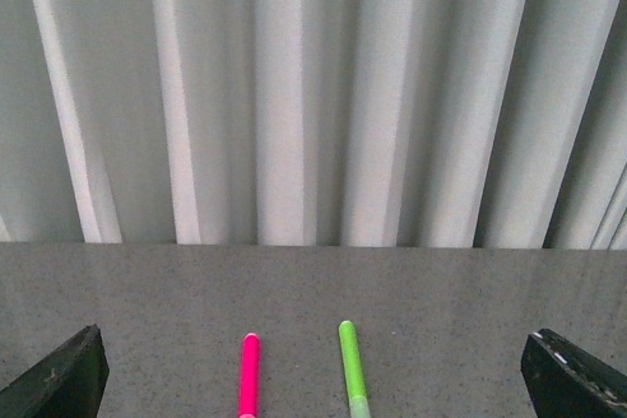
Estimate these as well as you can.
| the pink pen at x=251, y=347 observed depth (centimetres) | 47.2 |
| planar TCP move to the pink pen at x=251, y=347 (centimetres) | left: 2.1; down: 26.2 |
